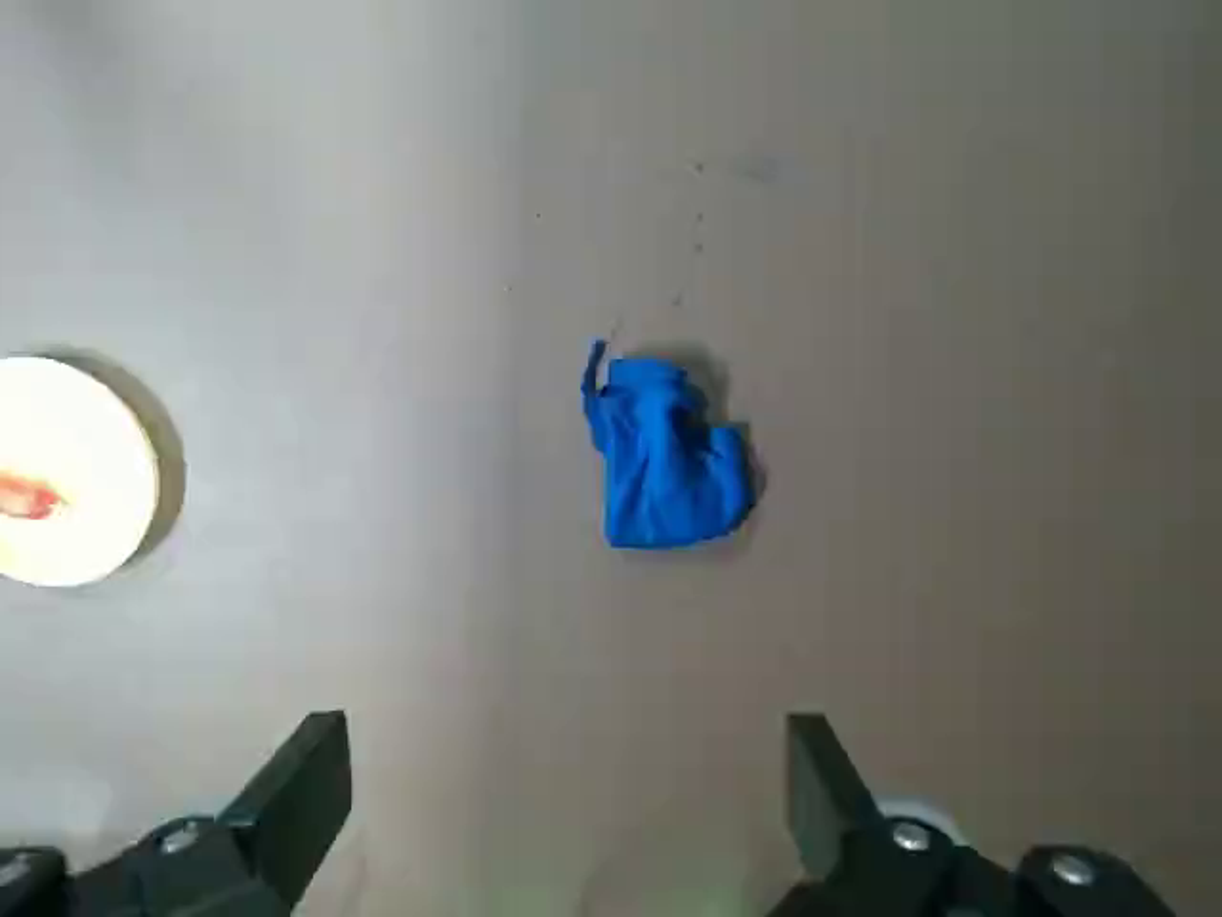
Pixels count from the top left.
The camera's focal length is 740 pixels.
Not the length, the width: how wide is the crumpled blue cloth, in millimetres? 117mm
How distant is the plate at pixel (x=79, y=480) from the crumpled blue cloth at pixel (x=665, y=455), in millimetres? 474mm
